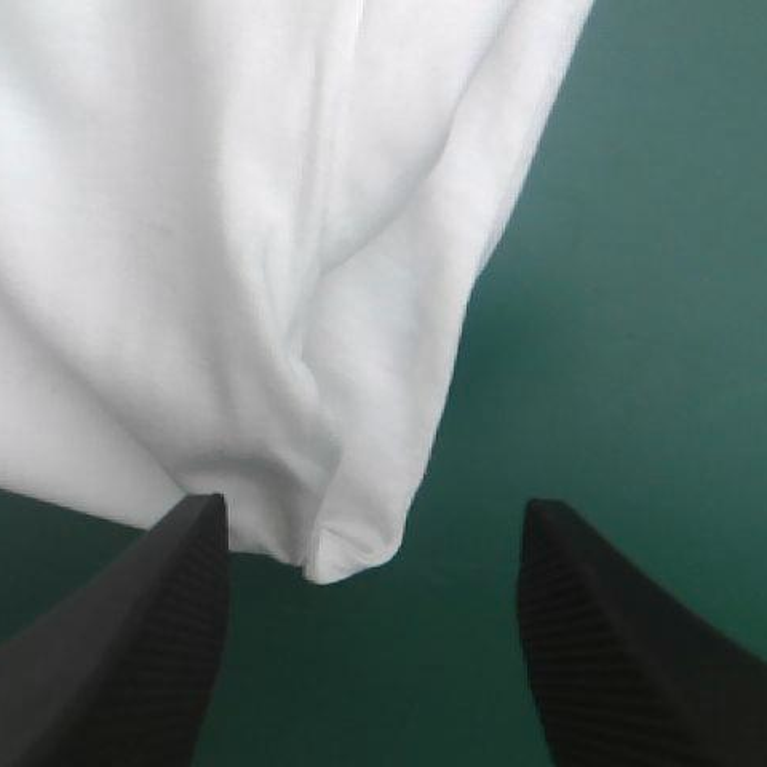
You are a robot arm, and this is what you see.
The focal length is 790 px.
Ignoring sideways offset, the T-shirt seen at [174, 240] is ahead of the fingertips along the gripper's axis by 3.9 cm.
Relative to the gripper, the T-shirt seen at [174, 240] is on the left.
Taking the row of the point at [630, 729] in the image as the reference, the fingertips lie above it.
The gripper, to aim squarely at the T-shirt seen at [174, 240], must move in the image up.
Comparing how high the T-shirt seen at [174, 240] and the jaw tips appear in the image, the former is higher.
